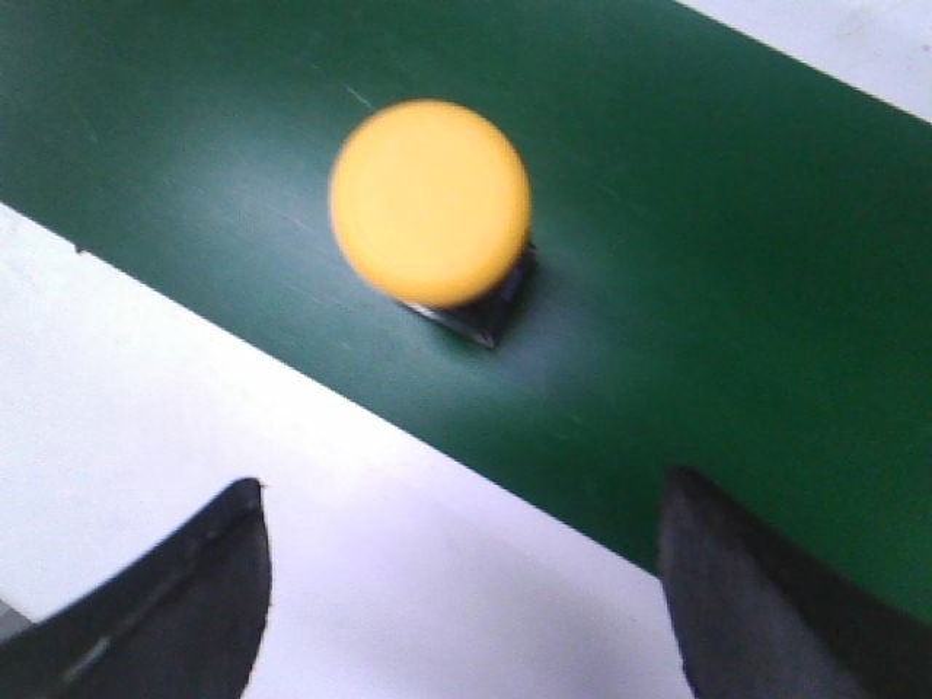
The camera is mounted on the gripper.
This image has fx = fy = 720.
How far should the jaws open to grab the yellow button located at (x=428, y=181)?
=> 0.032 m
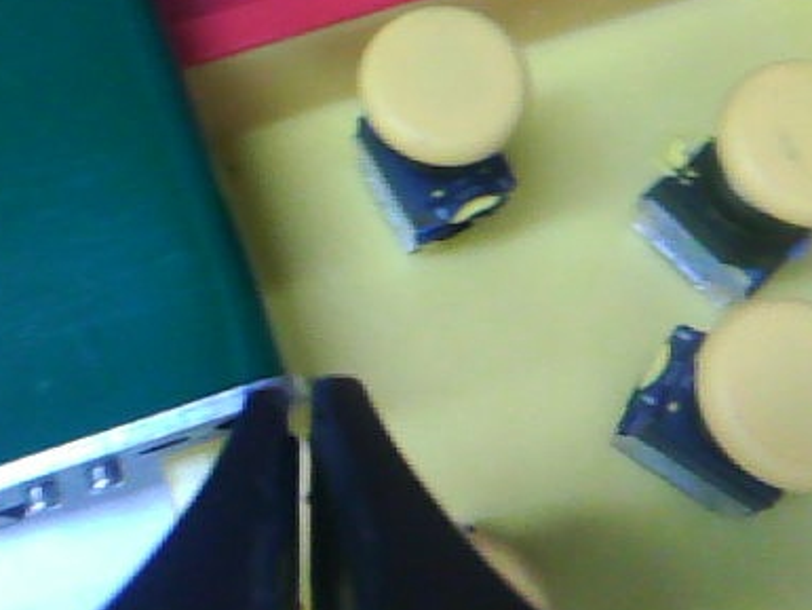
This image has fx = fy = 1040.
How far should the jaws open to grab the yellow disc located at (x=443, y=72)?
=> 0.036 m
